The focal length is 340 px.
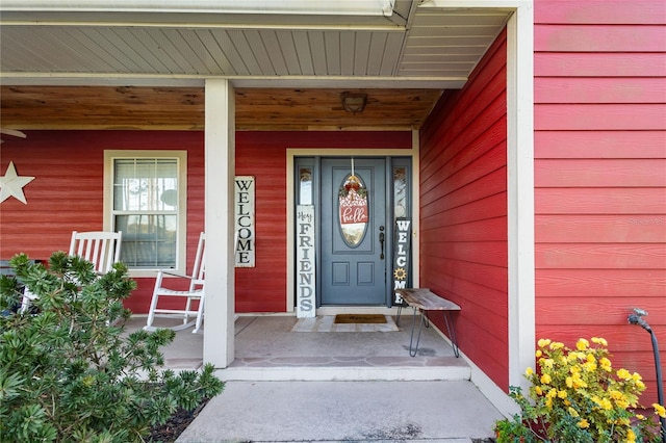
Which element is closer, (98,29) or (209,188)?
(98,29)

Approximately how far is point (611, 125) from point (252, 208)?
3.25m

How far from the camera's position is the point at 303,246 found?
3.91 metres

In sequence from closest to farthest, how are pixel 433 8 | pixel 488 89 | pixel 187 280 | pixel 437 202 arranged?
1. pixel 433 8
2. pixel 488 89
3. pixel 437 202
4. pixel 187 280

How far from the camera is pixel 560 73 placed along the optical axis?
68.9 inches

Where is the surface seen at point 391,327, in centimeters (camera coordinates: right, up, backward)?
(58, -104, -333)

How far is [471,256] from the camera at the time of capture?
2293mm

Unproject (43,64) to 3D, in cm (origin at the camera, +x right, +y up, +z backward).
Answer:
(-188, 102, -219)

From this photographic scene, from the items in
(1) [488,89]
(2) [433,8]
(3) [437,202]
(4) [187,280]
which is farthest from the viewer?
(4) [187,280]

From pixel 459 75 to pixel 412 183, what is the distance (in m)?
1.72

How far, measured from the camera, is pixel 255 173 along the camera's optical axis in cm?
397

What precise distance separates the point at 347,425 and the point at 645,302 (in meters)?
1.65

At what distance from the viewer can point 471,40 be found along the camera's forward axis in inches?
76.7

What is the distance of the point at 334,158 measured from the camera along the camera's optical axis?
402 centimetres

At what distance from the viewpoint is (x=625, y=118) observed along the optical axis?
1.72 m

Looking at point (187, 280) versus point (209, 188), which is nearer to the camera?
point (209, 188)

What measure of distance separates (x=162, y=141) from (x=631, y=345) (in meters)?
4.37

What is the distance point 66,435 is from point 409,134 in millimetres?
3773

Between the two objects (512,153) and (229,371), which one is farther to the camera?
(229,371)

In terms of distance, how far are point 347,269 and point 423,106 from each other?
1.97m

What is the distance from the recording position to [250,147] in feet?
13.0

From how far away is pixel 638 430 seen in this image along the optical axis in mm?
1398

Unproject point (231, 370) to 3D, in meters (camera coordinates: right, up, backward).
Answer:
(-0.69, -1.02, -2.31)
